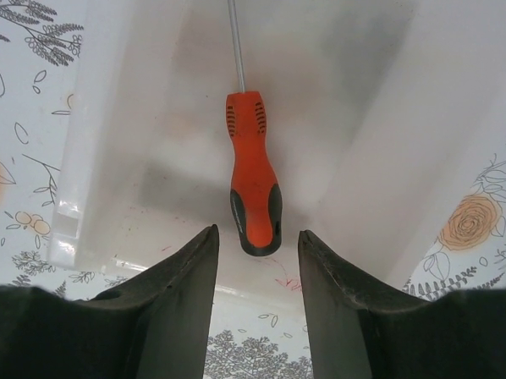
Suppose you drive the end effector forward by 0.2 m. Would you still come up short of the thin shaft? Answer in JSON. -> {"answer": false}
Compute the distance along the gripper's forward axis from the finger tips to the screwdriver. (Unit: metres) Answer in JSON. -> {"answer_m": 0.019}
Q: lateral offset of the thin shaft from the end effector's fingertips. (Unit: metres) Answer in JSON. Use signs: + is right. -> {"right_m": -0.009}
